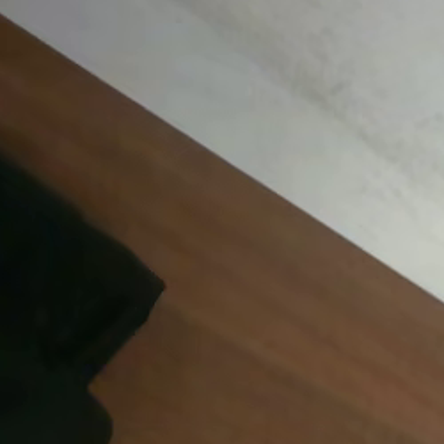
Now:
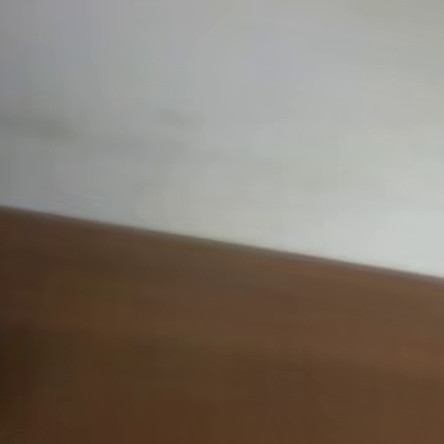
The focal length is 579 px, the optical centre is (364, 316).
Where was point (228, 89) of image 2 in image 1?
out of view
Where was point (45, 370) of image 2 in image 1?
[177, 390]
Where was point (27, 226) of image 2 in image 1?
[197, 175]
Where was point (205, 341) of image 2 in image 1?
[357, 408]
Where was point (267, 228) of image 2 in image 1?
out of view
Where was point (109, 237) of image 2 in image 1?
[284, 226]
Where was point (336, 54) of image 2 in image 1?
out of view
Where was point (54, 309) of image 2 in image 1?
[204, 306]
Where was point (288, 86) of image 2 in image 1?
out of view
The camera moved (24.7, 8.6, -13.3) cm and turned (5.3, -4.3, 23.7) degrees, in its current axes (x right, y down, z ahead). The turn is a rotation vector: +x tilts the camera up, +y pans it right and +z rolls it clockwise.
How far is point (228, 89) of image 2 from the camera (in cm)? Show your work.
Match in image 1: out of view, so can't triangulate
Depth ≈ 55.3 cm
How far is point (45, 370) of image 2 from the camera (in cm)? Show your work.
Match in image 1: (177, 390)
Lens distortion: small
With the camera's turn undone = (177, 390) rotated by (-5.3, 4.3, -23.7) degrees = (275, 503)
Parallax in x = 275 - 45 = 230 px
Pixels from centre = 275 - 364 = -89 px
Depth = (focal length × move right - pixels from centre × move ahead) / parallax = (579 × 24.7 - (-89) × (-13.3)) / 230 = (14301.3 - 1183.7) / 230 = 13117.6 / 230 = 57.0 cm
